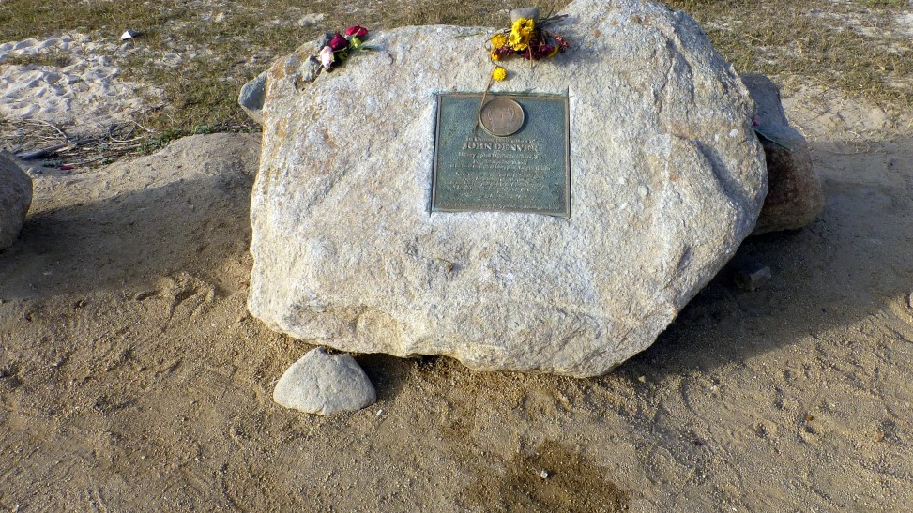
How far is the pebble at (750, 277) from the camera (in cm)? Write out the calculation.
Edge pixels: (733, 281), (771, 269)
Actual size ≈ 22.2 cm
Size in pixels = sqrt((771 - 733)^2 + (281 - 269)^2) = 40 px
Focal length ≈ 710 px
Distance = focal length * actual size / size in pixels = 710 * 22.2 / 40 = 394.1 cm
